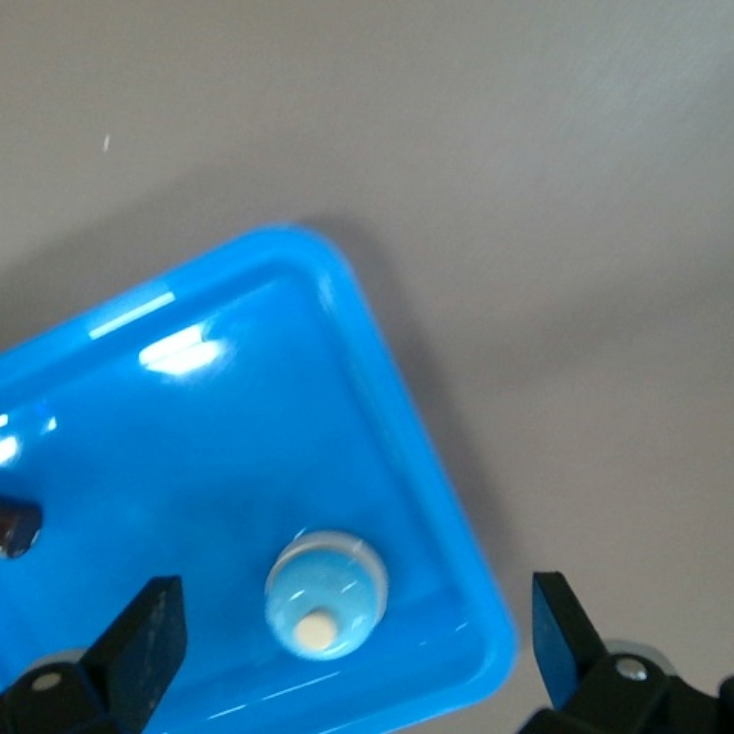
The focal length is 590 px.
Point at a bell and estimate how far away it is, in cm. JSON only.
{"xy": [324, 595], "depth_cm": 29.5}
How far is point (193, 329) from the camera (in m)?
0.305
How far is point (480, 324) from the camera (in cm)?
29.9
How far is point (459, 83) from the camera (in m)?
0.278
